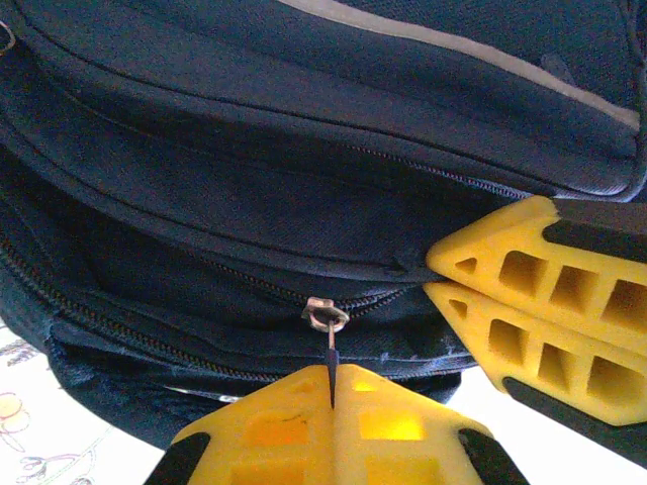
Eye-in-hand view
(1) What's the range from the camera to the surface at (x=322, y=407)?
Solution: 7.1 cm
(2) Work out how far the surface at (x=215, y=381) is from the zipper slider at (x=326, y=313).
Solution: 4.2 cm
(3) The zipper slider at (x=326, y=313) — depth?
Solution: 11.3 cm
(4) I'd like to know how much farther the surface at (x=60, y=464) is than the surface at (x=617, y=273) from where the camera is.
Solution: 8.2 cm
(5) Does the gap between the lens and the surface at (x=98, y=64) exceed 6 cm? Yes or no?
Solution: yes
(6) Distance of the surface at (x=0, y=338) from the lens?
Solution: 16.1 cm
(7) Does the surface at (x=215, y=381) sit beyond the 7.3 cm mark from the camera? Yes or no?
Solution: yes
